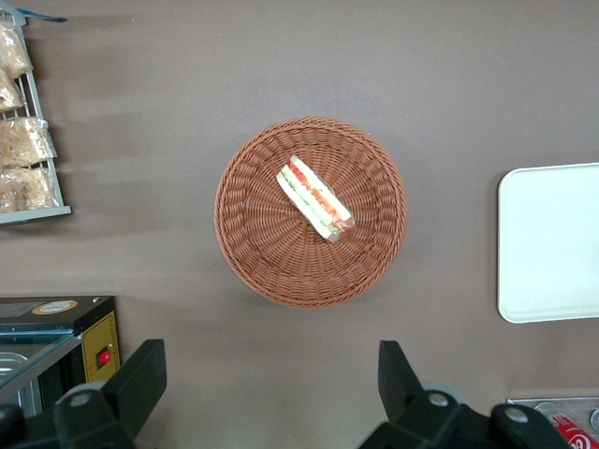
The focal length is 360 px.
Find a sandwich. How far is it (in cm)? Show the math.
Position in the image: (316, 197)
Edges: (300, 211), (328, 186)
Apparent size = √((328 - 300)² + (211 - 186)²) = 38 px
True size ≈ 5.2 cm
Distance = focal length × true size / apparent size = 360 × 5.2 / 38 = 49.3 cm
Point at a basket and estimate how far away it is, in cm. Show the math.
Position in the image: (253, 253)
Edges: (217, 235), (403, 189)
Apparent size = √((403 - 217)² + (235 - 189)²) = 192 px
True size ≈ 29.1 cm
Distance = focal length × true size / apparent size = 360 × 29.1 / 192 = 54.6 cm
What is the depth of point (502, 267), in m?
0.62
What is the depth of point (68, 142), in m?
0.59
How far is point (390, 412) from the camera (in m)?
0.13
